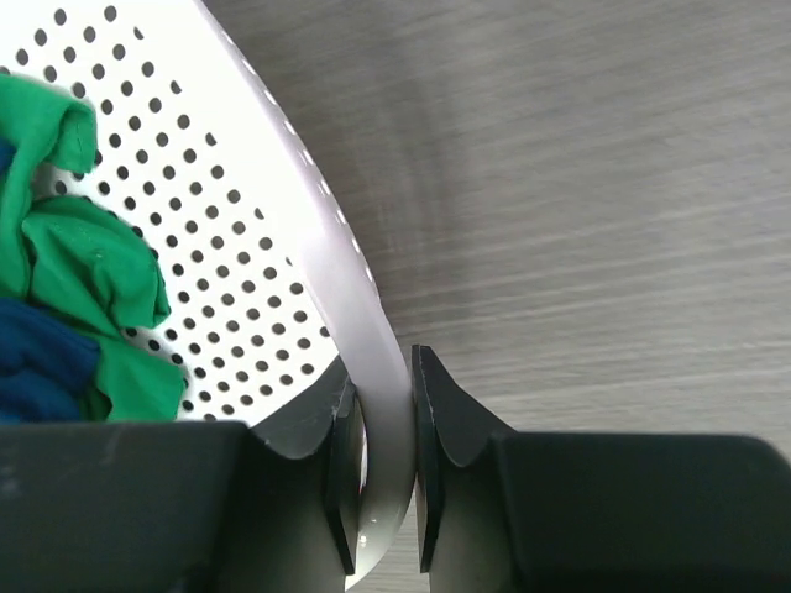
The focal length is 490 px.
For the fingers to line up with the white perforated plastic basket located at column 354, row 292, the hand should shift 0.6 centimeters to the left.
